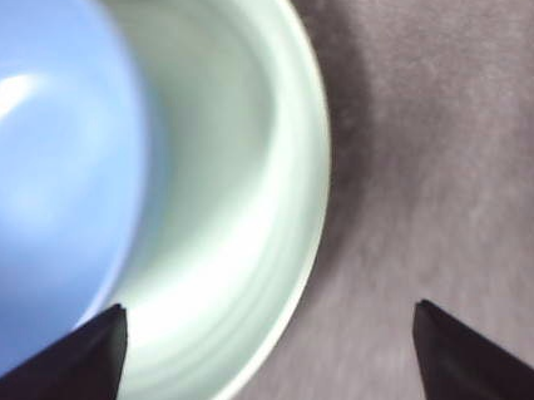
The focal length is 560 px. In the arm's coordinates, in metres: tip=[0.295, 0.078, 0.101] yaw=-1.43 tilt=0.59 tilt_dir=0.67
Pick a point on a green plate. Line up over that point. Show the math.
Green plate: pixel (209, 290)
Where the gripper would land: (340, 299)
Gap right in the image ~ -0.045 m
Gap up in the image ~ 0.002 m
Image right, in the arm's axes = (cos(yaw), sin(yaw)) = (cos(-1.43), sin(-1.43)) = (0.140, -0.990)
Image up, in the arm's axes = (-sin(yaw), cos(yaw)) = (0.990, 0.140)
Move = gap right * image right + gap up * image up = -0.045 * (0.140, -0.990) + 0.002 * (0.990, 0.140) = (-0.004, 0.045) m
Target = tip + move = (0.295, 0.078) + (-0.004, 0.045) = (0.291, 0.123) m
Distance to move = sqrt((-0.004)**2 + 0.045**2) = 0.045 m
Lined up before moving (within 0.02 m)? 0.045 >= 0.02, so no
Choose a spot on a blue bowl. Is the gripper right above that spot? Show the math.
Blue bowl: pixel (5, 142)
Where the gripper would land: (340, 299)
Gap right in the image ~ -0.134 m
Gap up in the image ~ 0.059 m
Image right, in the arm's axes = (cos(yaw), sin(yaw)) = (cos(-1.43), sin(-1.43)) = (0.140, -0.990)
Image up, in the arm's axes = (-sin(yaw), cos(yaw)) = (0.990, 0.140)
Move = gap right * image right + gap up * image up = -0.134 * (0.140, -0.990) + 0.059 * (0.990, 0.140) = (0.040, 0.141) m
Target = tip + move = (0.295, 0.078) + (0.040, 0.141) = (0.335, 0.219) m
Distance to move = sqrt(0.040**2 + 0.141**2) = 0.147 m
Lined up (within 0.02 m)? 0.147 >= 0.02, so no
